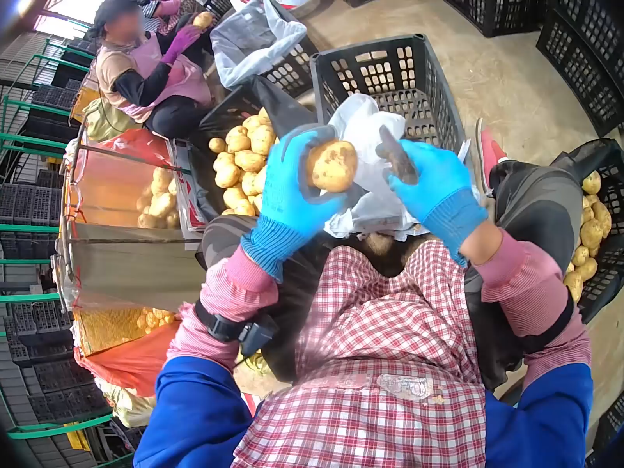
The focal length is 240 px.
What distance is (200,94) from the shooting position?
32.71 inches

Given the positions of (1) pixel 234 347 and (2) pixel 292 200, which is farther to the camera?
(1) pixel 234 347

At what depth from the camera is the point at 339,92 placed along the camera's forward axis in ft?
2.23

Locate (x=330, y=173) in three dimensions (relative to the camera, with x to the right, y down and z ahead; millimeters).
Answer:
(20, -65, 252)

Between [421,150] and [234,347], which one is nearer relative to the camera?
[421,150]

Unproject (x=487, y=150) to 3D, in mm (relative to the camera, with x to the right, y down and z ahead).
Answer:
(512, -240, 530)

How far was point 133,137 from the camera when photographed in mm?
721

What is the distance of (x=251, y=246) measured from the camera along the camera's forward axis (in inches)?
10.49

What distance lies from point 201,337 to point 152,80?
3.053 feet

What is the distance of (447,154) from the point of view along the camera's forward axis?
213 millimetres

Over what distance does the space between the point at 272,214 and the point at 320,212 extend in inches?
2.08

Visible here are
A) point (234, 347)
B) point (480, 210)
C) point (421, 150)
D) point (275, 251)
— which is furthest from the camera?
point (234, 347)

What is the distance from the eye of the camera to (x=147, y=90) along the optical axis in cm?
63.8

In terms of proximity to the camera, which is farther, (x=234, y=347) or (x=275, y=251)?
(x=234, y=347)

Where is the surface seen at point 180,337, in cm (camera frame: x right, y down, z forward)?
(-18.8, 14.9, 28.5)

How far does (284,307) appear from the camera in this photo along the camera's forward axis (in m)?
0.41

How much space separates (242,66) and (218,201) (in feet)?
1.52

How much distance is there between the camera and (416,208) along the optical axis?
0.23 m

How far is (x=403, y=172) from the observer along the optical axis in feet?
0.78

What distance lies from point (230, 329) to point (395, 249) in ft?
1.89

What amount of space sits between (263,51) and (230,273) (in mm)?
694

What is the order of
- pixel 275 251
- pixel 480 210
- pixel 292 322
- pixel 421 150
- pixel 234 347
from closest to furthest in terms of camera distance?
pixel 480 210 < pixel 421 150 < pixel 275 251 < pixel 234 347 < pixel 292 322

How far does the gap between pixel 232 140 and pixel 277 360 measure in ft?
2.26
